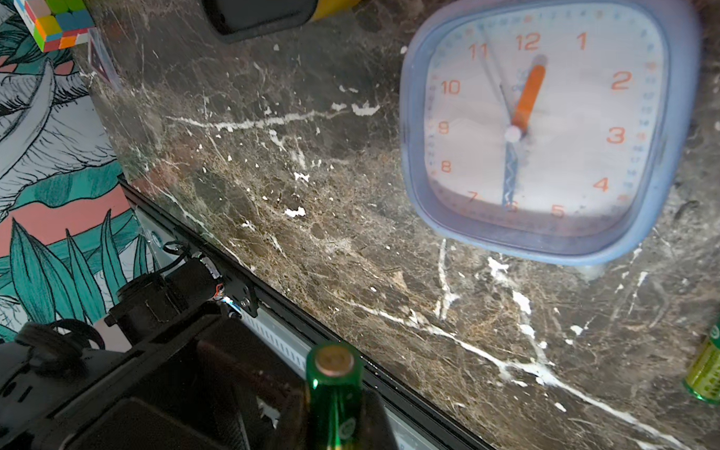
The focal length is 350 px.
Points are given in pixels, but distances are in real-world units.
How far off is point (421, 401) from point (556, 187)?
0.880 feet

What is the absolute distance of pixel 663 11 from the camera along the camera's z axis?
0.10m

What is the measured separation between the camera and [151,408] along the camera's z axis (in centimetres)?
10.1

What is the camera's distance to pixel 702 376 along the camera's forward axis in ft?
0.55

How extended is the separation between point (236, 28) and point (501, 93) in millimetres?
153

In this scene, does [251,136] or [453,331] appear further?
[251,136]

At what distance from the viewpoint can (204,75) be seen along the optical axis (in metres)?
0.30

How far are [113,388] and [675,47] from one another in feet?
0.61

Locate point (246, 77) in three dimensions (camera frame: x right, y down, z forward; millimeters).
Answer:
(-92, -110, 271)

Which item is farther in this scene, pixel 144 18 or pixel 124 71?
pixel 124 71

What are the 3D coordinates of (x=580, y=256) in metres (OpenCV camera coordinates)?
(0.078, 0.010, 0.135)

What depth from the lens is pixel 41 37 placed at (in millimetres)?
367

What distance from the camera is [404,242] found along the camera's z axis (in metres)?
0.26

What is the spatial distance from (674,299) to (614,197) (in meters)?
0.08

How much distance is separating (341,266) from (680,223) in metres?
0.22

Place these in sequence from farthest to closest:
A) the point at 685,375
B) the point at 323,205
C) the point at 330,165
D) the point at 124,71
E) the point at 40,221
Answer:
1. the point at 40,221
2. the point at 124,71
3. the point at 323,205
4. the point at 330,165
5. the point at 685,375

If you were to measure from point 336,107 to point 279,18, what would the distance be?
0.227 feet

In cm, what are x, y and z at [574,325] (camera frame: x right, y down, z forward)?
(11.7, 5.1, 20.9)

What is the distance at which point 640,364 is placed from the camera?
0.20m

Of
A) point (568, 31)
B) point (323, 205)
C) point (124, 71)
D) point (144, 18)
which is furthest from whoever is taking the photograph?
point (124, 71)

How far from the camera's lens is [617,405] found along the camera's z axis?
0.716ft

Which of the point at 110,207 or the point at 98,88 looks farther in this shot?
the point at 110,207

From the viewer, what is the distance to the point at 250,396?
13.7cm
